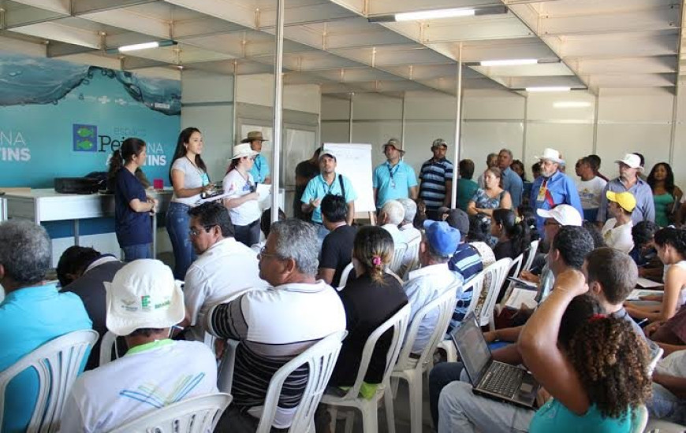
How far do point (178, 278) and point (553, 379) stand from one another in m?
3.50

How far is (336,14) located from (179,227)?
2.17m

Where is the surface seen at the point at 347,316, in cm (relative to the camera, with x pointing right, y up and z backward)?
(2, -41, -225)

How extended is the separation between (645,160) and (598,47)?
3548 mm

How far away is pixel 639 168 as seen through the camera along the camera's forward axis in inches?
222

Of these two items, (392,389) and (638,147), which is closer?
(392,389)

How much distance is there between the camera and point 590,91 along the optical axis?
8703mm

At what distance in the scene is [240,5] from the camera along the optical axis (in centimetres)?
481

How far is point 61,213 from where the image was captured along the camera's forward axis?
16.0 feet

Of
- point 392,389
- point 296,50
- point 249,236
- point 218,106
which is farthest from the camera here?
point 218,106

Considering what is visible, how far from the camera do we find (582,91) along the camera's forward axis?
882 centimetres

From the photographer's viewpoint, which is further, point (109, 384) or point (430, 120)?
point (430, 120)

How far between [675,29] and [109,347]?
4899mm

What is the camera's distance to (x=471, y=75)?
746cm

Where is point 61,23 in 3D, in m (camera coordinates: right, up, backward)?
(-2.86, 1.97, -5.62)

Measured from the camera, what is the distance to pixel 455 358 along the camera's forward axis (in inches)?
118

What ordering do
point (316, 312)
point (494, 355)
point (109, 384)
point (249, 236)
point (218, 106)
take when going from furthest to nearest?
point (218, 106)
point (249, 236)
point (494, 355)
point (316, 312)
point (109, 384)

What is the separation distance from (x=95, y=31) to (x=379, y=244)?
504cm

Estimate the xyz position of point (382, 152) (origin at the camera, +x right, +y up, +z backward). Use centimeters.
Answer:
(72, 118, -1020)

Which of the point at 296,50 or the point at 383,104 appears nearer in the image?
the point at 296,50

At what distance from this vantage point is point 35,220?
4.72 meters

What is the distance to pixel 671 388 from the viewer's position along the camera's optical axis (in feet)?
6.32

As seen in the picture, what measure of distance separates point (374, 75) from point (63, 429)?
697 centimetres
